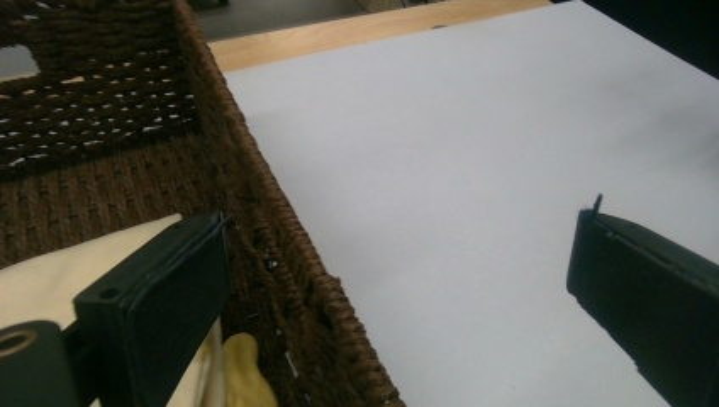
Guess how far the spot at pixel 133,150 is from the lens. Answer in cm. approx. 29 cm
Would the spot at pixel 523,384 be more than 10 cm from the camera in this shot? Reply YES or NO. YES
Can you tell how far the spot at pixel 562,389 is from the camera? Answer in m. approx. 0.22 m
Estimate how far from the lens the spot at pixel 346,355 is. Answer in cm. approx. 12 cm
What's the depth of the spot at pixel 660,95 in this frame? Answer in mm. approx. 437 mm
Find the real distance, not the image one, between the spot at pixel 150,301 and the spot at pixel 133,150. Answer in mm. approx. 278 mm
